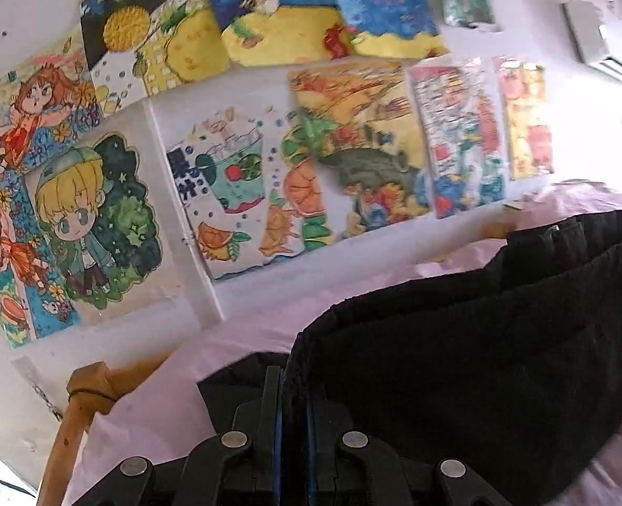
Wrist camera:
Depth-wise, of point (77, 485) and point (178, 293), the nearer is point (77, 485).
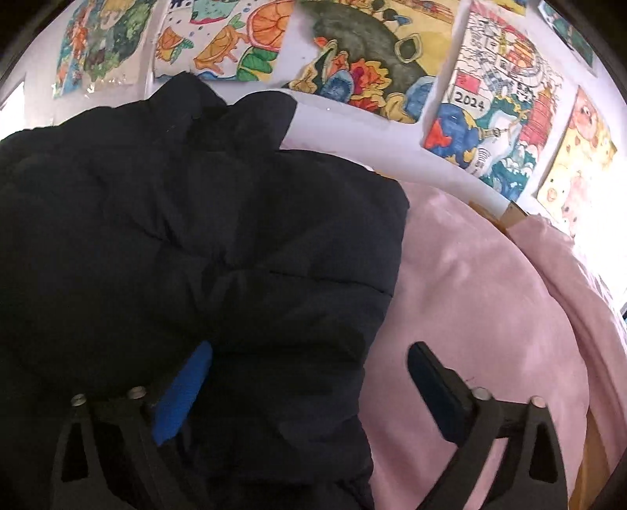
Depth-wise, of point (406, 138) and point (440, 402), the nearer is point (440, 402).
